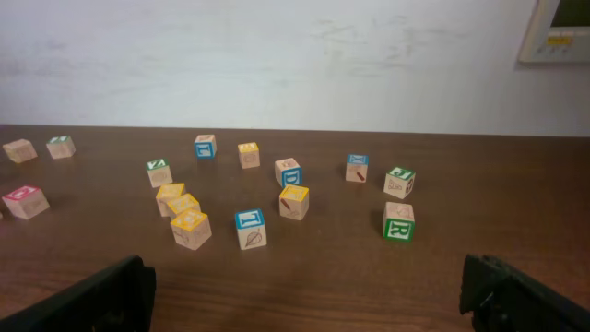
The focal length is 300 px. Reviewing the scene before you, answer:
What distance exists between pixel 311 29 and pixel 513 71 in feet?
1.22

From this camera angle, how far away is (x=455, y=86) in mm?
558

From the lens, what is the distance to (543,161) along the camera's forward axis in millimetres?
493

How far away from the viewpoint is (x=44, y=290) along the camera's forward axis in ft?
0.97

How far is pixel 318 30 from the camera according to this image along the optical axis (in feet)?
1.76

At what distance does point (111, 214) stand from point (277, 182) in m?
0.23

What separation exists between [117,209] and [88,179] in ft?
0.40

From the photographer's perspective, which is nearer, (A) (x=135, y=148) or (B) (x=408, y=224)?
(B) (x=408, y=224)

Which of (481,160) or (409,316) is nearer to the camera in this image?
(409,316)

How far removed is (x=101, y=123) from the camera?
67.4 cm

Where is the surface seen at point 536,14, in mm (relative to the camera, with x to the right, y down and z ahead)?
(398, -246, 484)

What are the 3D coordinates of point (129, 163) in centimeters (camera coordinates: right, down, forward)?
(-28.5, -0.2, 52.0)

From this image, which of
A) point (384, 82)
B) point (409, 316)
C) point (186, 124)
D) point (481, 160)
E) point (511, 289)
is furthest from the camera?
point (186, 124)

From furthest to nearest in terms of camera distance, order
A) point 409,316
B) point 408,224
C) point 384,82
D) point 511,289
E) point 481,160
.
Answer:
1. point 384,82
2. point 481,160
3. point 408,224
4. point 409,316
5. point 511,289

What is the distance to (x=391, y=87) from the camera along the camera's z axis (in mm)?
573

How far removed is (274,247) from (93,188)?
1.018ft

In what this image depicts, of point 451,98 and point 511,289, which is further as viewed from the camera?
point 451,98

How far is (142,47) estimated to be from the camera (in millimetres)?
581

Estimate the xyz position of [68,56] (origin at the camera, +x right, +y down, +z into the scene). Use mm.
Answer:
(-457, -221, 604)

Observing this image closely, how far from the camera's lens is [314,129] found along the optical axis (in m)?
0.63

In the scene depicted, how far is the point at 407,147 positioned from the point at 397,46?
0.18 m

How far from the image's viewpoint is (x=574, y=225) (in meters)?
0.36

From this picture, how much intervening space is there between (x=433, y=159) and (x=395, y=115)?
13.0 centimetres
